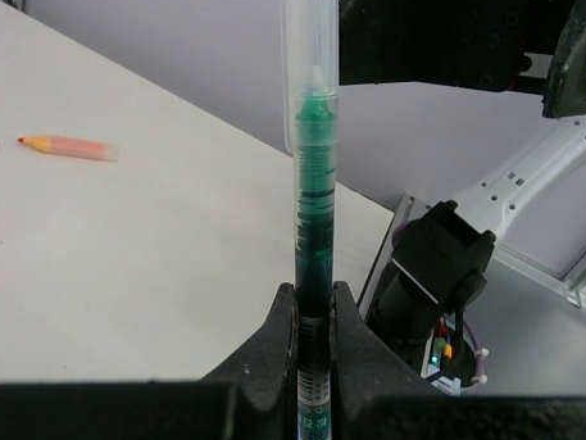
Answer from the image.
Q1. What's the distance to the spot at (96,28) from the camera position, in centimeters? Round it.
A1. About 85 centimeters.

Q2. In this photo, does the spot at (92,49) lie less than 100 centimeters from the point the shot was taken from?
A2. yes

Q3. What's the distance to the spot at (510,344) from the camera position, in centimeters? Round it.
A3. Estimated at 60 centimeters.

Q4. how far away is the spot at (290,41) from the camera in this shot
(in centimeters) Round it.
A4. Close to 11 centimeters.

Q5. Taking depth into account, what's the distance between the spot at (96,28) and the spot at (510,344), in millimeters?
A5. I'd say 792 millimeters.

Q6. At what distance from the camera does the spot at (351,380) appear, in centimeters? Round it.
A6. About 8 centimeters from the camera.

